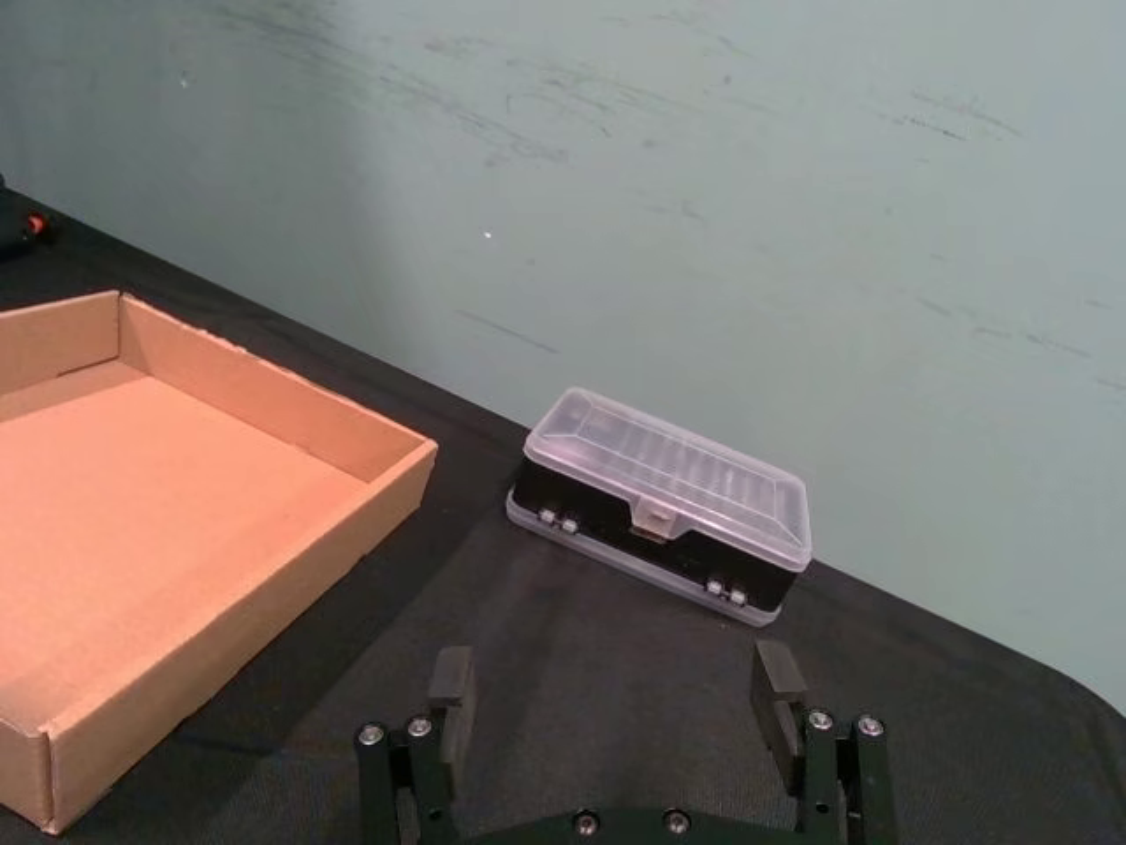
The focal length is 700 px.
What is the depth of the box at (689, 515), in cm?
34.5
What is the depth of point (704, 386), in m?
0.69
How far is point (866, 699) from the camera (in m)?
0.34
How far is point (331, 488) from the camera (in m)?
0.35
